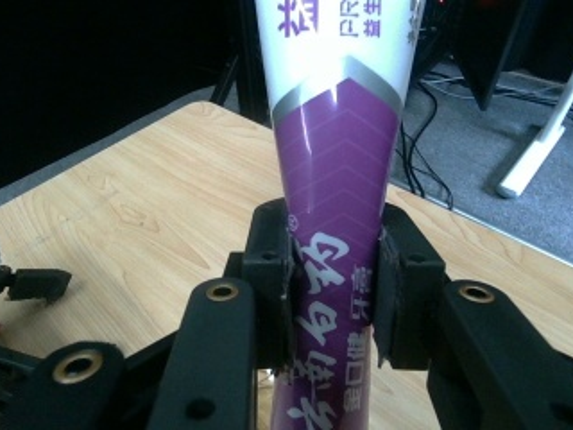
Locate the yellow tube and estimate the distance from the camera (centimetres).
The camera can't see the yellow tube from here.
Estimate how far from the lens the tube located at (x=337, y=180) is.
8.0 cm
